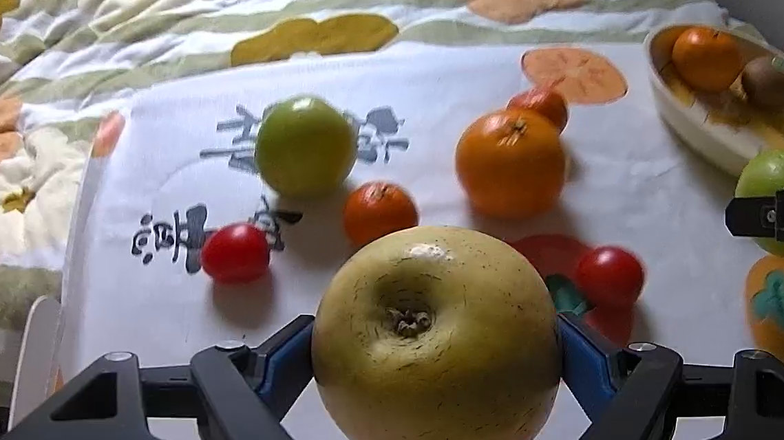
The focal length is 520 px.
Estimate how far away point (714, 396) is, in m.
0.087
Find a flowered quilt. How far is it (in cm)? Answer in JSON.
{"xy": [12, 70], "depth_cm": 67.9}
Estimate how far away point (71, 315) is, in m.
0.209
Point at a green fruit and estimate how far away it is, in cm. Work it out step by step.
Position in the image: (306, 144)
Edges: (299, 197), (313, 96)
Apparent size = √((313 − 299)² + (197 − 96)²) = 102 px
Actual size ≈ 5.4 cm
Depth = focal length × actual size ÷ apparent size = 520 × 5.4 ÷ 102 = 27.5 cm
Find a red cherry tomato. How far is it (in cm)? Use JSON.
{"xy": [237, 253], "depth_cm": 23.0}
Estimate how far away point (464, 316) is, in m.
0.112
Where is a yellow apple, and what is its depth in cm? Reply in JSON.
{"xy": [436, 349], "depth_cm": 10.9}
